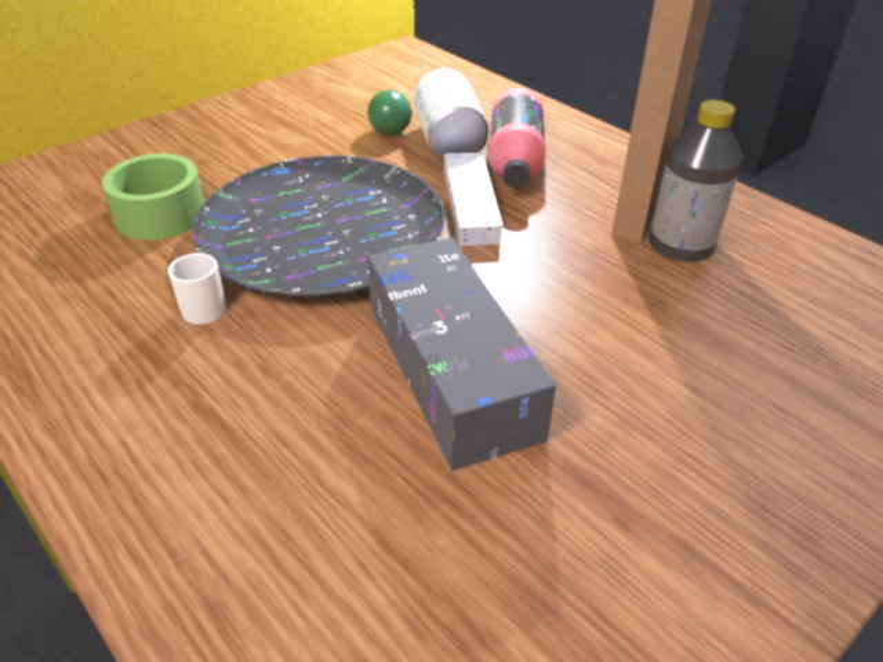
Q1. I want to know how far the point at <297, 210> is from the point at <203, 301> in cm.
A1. 19

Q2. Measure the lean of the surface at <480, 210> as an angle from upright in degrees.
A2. 90

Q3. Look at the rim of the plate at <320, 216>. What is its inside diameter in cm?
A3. 25

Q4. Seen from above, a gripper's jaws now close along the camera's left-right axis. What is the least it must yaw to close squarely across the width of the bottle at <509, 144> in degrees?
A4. 4

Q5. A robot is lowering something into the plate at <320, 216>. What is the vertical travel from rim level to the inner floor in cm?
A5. 2

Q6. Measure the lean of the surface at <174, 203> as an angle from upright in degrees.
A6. 0

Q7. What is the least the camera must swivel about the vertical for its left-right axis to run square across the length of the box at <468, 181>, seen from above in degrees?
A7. 6

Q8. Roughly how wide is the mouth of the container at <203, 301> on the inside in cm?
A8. 4

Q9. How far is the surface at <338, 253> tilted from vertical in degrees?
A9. 90

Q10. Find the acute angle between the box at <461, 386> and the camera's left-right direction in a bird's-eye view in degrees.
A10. 69

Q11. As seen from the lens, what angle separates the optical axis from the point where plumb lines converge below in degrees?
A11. 48

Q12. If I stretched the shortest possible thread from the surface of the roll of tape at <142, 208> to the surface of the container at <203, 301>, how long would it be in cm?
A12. 11

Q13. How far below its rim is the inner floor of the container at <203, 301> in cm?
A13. 4

